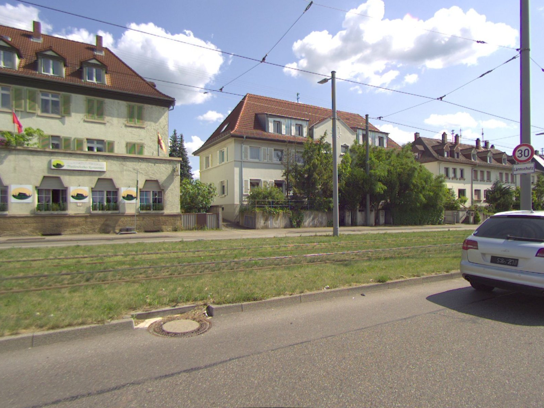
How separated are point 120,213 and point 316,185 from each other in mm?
16079

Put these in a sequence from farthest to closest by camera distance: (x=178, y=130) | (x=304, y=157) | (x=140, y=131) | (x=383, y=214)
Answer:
(x=178, y=130) > (x=383, y=214) > (x=304, y=157) > (x=140, y=131)

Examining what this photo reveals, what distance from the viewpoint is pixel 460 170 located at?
50.1m

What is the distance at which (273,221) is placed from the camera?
28.4m

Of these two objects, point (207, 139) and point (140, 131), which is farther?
point (207, 139)

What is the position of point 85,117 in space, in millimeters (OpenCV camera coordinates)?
(-14012, -6287, 25503)

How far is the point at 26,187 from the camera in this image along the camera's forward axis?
20.0 meters

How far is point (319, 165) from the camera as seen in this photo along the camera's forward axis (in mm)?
30063

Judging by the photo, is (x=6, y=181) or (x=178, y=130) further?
(x=178, y=130)

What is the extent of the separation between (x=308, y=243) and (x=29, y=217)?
17.2 metres

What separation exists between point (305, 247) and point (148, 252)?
5203 mm

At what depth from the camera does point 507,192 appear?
4936 cm

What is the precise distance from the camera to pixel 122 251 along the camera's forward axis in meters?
10.2

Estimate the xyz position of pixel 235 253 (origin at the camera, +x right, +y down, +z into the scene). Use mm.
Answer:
(-1110, 1464, 10206)

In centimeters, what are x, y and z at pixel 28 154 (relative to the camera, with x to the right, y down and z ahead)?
(-1444, -282, 2008)

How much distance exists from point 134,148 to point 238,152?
9.10 meters

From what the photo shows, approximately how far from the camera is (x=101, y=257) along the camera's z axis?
31.2 feet

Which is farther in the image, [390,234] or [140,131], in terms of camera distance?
[140,131]

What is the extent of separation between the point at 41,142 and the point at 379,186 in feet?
93.2

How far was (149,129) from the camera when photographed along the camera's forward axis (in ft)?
91.3

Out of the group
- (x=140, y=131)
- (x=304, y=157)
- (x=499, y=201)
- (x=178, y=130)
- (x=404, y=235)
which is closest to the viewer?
(x=404, y=235)

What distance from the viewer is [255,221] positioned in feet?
90.5

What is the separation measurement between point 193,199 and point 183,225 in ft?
8.17
